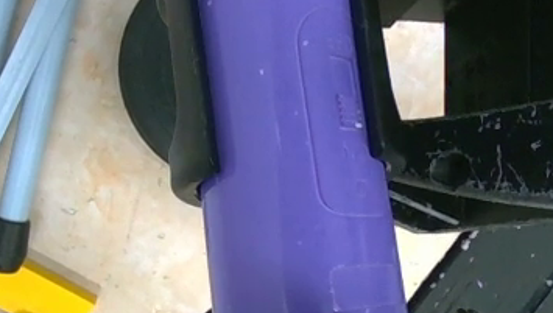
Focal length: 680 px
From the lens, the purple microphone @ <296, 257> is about 109mm away.
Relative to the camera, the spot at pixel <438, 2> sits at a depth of 168mm.
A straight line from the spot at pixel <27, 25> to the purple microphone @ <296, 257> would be 240mm long.
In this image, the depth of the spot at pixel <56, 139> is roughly 347mm.
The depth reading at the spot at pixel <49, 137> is 346mm.
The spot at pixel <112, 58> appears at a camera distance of 346mm.
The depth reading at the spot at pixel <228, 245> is 113mm.
